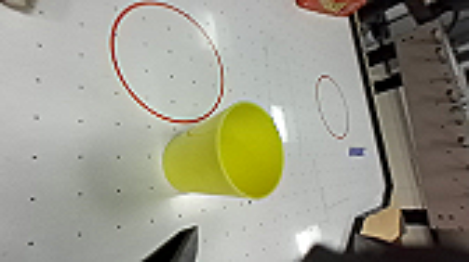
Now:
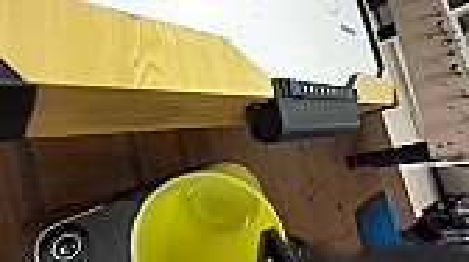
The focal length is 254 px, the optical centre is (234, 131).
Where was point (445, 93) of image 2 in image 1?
[449, 163]
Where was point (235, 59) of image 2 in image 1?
out of view
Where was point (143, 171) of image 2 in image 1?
hidden
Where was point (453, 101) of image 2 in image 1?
[457, 173]
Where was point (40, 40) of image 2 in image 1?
out of view
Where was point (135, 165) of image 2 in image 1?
hidden
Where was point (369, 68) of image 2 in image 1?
[377, 190]
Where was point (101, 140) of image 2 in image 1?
hidden
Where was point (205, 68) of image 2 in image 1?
out of view
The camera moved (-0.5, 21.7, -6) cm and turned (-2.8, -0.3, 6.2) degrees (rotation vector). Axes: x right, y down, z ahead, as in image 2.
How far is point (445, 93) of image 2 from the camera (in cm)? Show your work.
In image 1: (449, 163)
Lens distortion: small
Corrected for the turn = (449, 163) rotated by (2.8, 0.3, -6.2) degrees = (452, 127)
Shift in y = 127 - 93 = 34 px
Pixels from centre = 127 - 131 = -4 px
Depth = (focal length * move down - pixels from centre * move ahead) / shift = (254 * 21.7 - (-4) * (-6)) / 34 = (5511.8 - 24) / 34 = 5487.8 / 34 = 161.4 cm
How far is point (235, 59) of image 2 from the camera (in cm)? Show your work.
In image 1: out of view, so can't triangulate
Estimated depth ~ 26.4 cm
